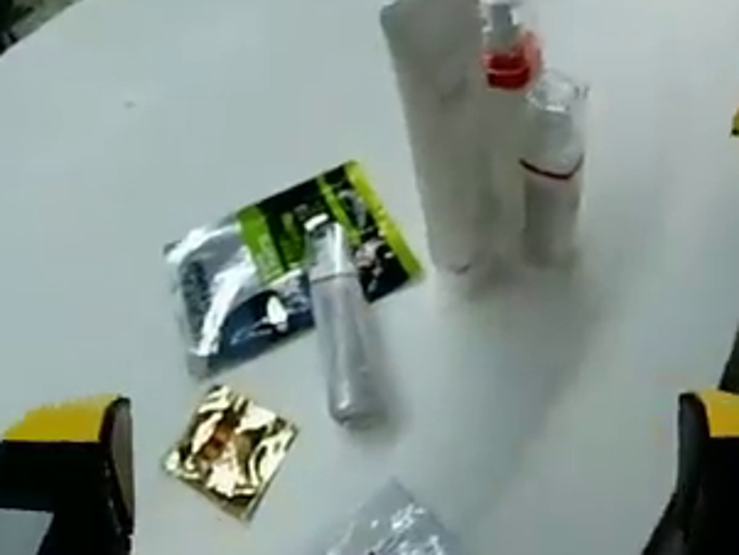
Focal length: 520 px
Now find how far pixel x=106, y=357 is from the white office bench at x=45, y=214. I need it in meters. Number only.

0.202

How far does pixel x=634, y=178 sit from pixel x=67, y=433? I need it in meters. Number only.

0.355

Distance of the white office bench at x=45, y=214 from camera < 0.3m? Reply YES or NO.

NO.

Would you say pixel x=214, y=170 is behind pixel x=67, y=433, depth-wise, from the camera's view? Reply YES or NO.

YES.

